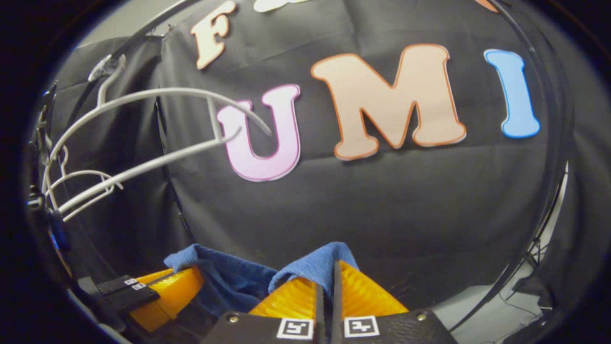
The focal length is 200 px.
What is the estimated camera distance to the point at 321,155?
0.523 m

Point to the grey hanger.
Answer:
[145,133]

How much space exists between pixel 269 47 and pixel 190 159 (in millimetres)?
543

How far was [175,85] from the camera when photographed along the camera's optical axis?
2.236ft

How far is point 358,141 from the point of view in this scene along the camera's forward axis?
1.557 ft

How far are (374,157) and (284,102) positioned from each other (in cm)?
30.9

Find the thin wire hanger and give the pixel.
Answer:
(83, 186)

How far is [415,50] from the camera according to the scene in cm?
34.9

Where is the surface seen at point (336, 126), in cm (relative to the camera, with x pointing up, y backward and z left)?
(13.4, -49.4, -7.8)

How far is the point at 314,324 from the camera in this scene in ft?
0.200

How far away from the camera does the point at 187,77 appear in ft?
2.153

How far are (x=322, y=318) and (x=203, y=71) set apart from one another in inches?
34.84

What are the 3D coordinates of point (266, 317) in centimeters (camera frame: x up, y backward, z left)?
(-7.0, -6.3, 2.0)

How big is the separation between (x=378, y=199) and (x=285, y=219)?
0.282 metres

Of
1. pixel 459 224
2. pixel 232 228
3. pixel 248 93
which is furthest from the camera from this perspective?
pixel 232 228

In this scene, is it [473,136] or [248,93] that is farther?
[248,93]

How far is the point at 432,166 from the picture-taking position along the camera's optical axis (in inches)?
16.42

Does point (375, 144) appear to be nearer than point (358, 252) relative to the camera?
Yes

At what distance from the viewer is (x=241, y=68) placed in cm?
57.1
